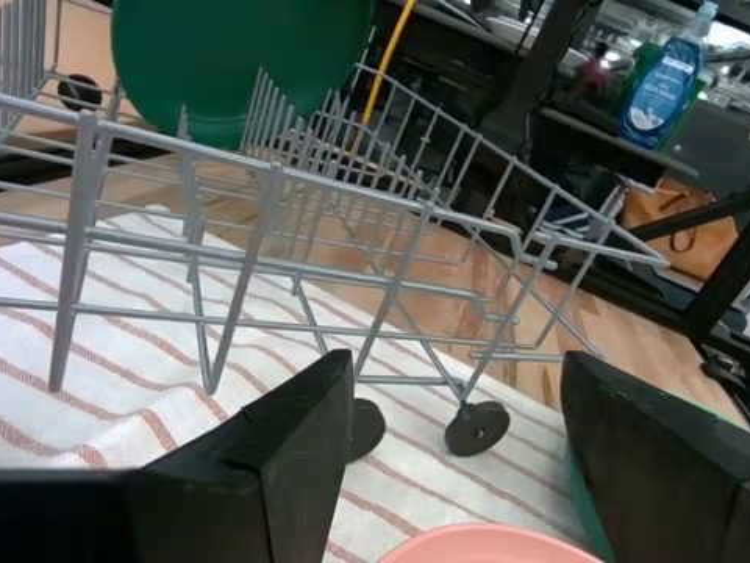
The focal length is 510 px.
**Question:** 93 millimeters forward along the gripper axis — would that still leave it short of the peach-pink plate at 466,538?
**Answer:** no

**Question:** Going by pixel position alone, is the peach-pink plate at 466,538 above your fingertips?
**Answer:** no

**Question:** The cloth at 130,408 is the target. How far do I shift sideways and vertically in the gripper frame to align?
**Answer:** left: 14.9 centimeters and down: 9.1 centimeters

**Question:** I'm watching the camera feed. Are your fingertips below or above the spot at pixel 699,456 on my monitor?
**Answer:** above

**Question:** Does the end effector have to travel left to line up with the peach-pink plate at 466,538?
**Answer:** no

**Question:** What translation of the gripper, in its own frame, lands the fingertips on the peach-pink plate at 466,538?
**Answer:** right: 1.8 centimeters, down: 11.8 centimeters and forward: 6.8 centimeters

